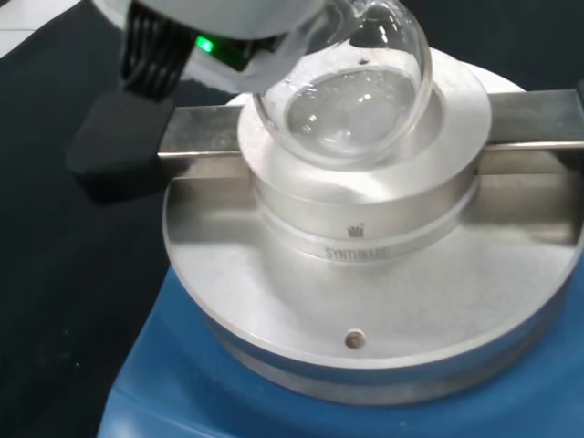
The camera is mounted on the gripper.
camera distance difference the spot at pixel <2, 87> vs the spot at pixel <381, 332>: 0.277 m
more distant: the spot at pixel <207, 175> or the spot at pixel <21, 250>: the spot at pixel <21, 250>
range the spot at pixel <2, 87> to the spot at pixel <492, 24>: 0.367 m
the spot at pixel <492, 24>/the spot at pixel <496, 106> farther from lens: the spot at pixel <492, 24>
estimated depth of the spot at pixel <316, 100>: 0.163 m
